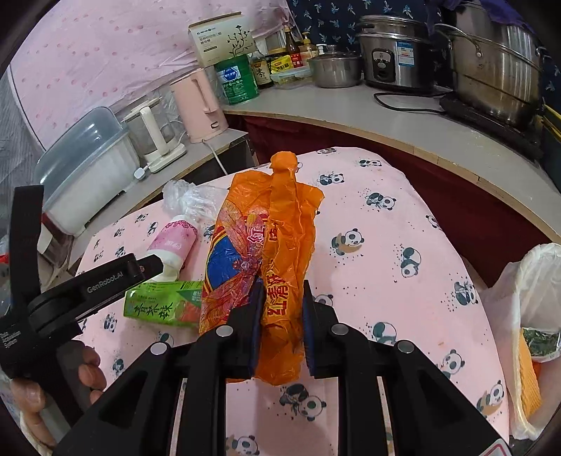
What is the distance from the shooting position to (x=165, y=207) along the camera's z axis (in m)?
0.30

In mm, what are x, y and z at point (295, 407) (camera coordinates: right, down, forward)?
(11, 135, 132)

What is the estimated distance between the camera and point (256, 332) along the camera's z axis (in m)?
0.08

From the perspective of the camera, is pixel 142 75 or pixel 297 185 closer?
pixel 297 185

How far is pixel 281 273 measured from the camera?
0.375 feet

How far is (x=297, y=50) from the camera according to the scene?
0.71 meters

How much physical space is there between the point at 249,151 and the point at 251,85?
0.29 m

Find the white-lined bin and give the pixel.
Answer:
[536,281]

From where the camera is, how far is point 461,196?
0.30 metres

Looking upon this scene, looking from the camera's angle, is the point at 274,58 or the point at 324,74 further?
the point at 274,58

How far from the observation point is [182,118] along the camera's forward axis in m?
0.60

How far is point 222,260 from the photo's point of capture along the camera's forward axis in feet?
0.46

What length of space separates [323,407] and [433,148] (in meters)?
0.36

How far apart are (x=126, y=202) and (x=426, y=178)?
2.478ft

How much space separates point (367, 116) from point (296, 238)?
0.38 metres

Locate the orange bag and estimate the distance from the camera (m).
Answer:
(267,253), 0.125 m

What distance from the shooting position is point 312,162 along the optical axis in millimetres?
335

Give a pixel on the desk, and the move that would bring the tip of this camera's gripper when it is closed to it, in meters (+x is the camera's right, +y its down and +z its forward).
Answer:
(403, 225), offset (0.134, -0.048, 0.085)

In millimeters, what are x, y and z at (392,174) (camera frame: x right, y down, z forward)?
(158, -88, 273)
